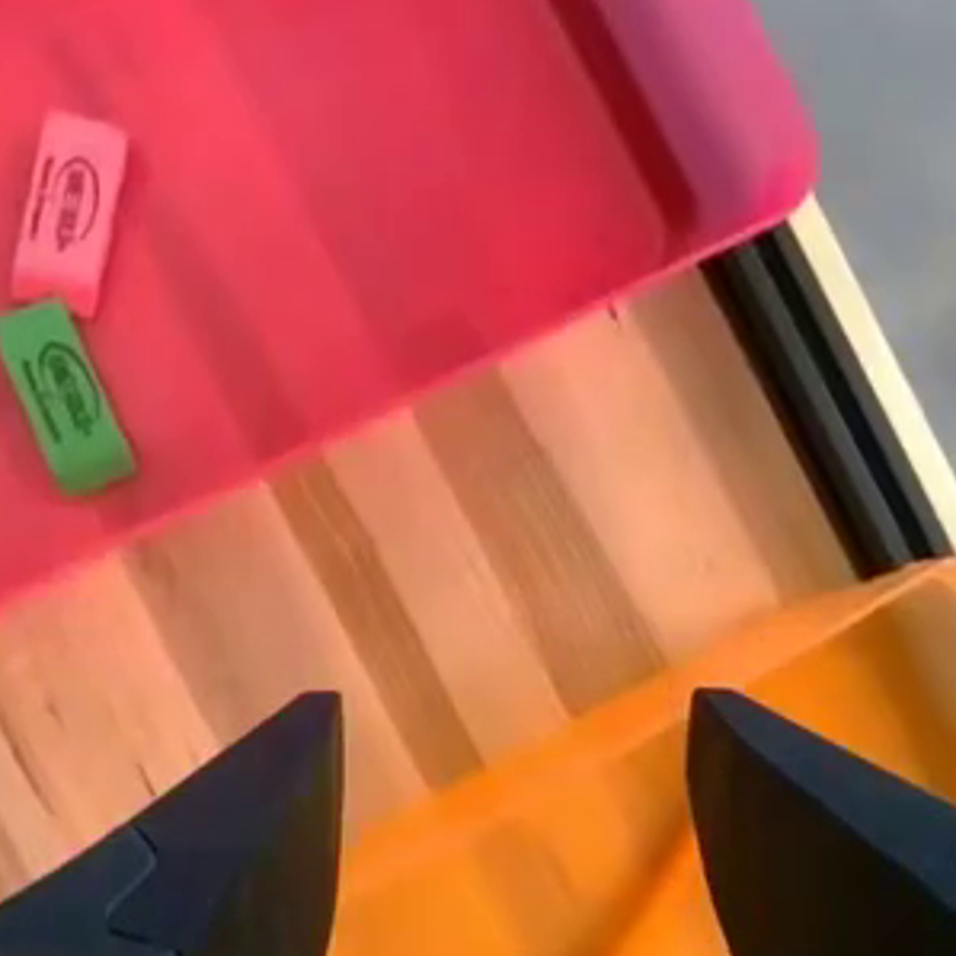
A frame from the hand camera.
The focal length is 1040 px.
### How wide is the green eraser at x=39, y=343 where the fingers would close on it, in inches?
0.8 in

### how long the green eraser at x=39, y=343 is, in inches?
1.9 in

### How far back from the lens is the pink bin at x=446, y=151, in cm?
29.3 cm

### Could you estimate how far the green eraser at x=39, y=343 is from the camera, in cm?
26.4 cm

